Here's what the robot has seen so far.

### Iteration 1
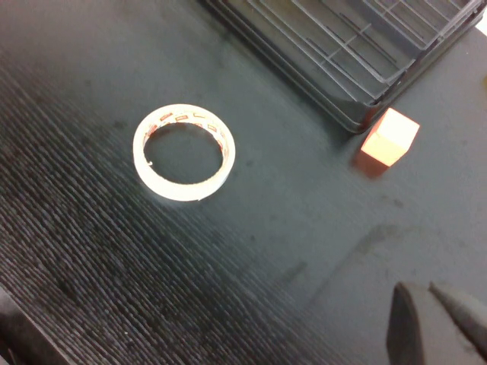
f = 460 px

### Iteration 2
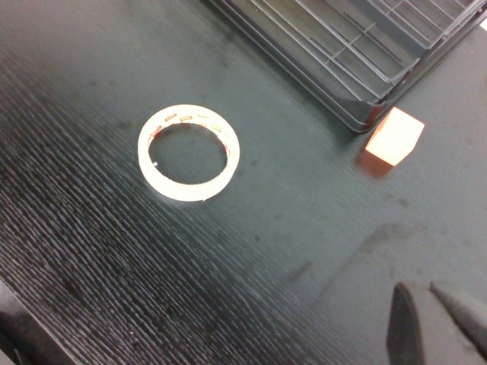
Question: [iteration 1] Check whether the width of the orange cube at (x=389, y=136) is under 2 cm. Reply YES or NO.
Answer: NO

